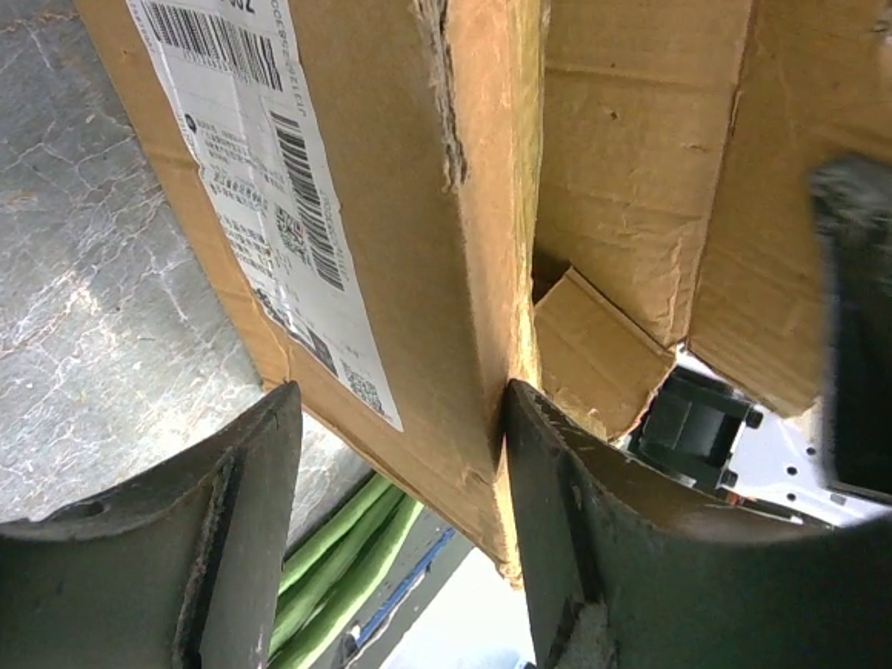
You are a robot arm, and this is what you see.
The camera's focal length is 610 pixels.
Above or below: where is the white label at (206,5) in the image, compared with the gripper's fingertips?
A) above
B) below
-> A
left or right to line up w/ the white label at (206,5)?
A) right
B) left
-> B
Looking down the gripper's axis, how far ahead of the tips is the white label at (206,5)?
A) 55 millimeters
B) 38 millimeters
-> B
